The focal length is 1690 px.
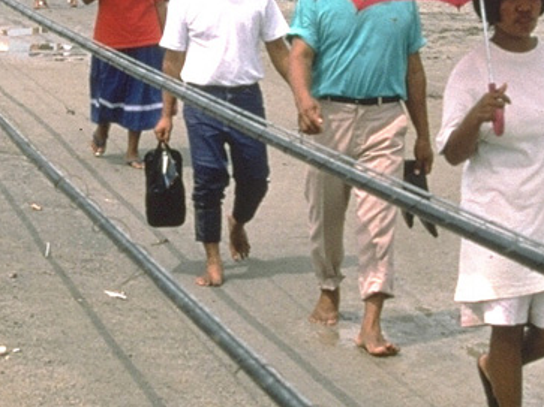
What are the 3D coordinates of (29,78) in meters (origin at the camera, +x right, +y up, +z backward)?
(-2.22, 1.15, -15.35)

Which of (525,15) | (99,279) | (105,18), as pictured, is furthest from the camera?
(105,18)

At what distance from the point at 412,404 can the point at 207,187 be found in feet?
6.60

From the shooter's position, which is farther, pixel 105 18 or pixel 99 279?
pixel 105 18

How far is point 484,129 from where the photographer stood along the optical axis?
515 cm

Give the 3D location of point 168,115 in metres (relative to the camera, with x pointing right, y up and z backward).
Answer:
(-0.48, 0.41, -7.81)

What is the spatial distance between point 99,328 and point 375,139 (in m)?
1.33

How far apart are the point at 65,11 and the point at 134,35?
1302cm

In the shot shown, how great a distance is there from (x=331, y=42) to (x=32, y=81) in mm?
8762

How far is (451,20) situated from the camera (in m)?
23.0

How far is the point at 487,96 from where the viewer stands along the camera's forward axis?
494 cm

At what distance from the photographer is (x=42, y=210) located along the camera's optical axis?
9044 millimetres

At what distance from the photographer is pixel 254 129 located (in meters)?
3.79

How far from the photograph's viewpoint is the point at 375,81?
667 cm

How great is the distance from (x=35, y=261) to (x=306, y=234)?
1637 mm

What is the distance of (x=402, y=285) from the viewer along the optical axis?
25.4 ft

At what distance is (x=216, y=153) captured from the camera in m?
7.51

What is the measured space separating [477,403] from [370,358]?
65 centimetres

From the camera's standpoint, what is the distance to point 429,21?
2266cm

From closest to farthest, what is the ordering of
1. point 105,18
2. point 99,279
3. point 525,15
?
point 525,15
point 99,279
point 105,18

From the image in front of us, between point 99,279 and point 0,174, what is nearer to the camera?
point 99,279

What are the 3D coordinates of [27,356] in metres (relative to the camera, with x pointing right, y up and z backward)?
(-0.90, -0.57, -6.19)
